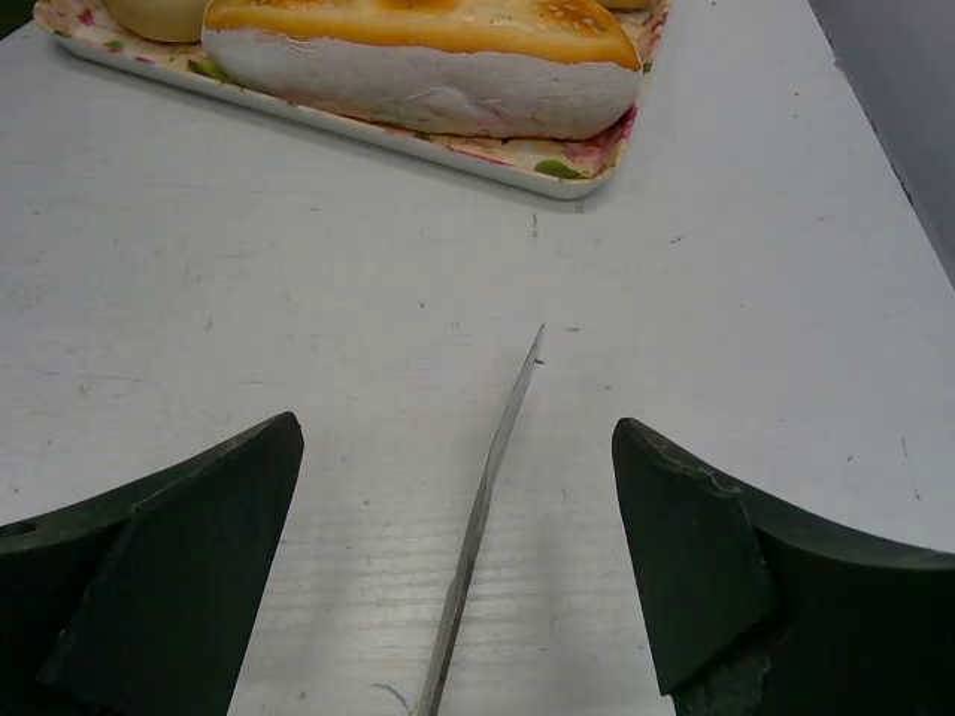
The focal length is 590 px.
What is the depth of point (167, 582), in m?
0.09
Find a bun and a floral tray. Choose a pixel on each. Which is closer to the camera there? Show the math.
Bun: pixel (488, 67), depth ≈ 24.7 cm
Floral tray: pixel (561, 170), depth ≈ 27.4 cm
Comparison: 24.7 < 27.4
Answer: bun
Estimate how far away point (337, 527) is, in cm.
19.0
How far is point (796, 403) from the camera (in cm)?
22.5
